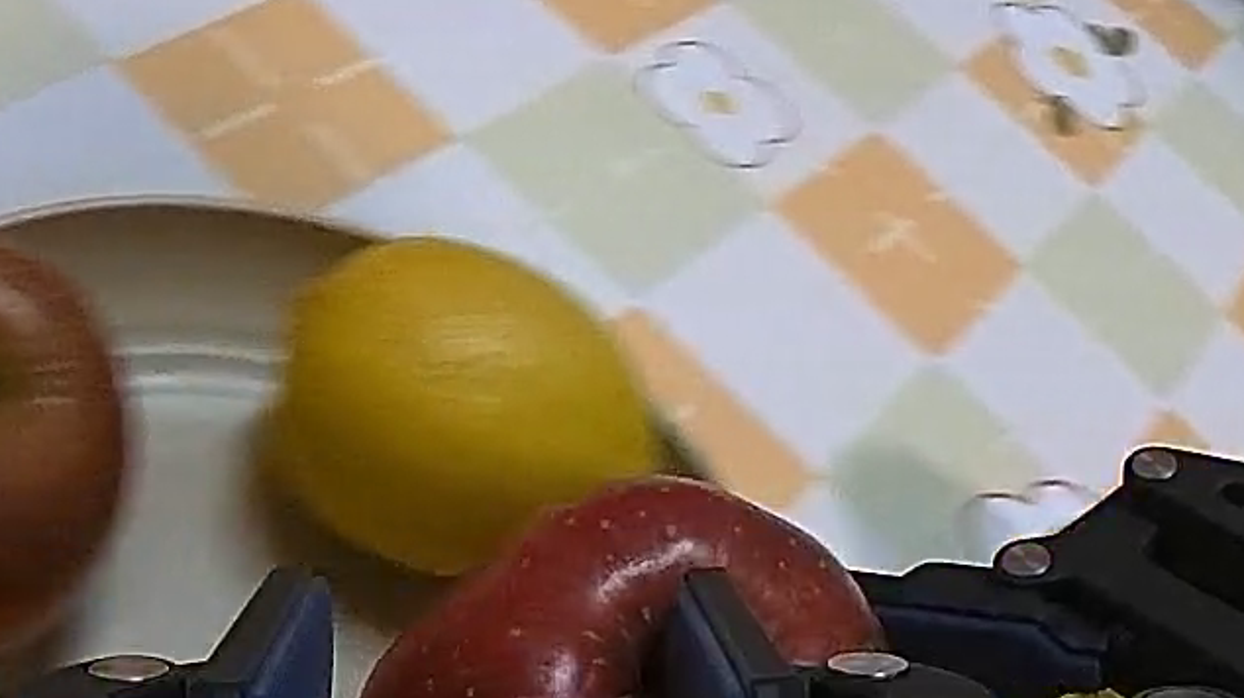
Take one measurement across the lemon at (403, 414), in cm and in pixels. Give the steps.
Real span ≈ 5.1 cm
Edge pixels: (279, 481), (591, 315)
Apparent span = sqrt((591 - 279)^2 + (481 - 315)^2) = 353 px
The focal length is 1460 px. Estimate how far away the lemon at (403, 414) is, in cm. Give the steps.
Distance from the camera = focal length * real span / apparent span = 1460 * 5.1 / 353 = 21.1 cm
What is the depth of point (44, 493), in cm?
16.7
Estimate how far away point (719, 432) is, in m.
0.274
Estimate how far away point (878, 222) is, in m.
0.331
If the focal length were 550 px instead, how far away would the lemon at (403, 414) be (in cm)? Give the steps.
Distance from the camera = focal length * real span / apparent span = 550 * 5.1 / 353 = 7.9 cm
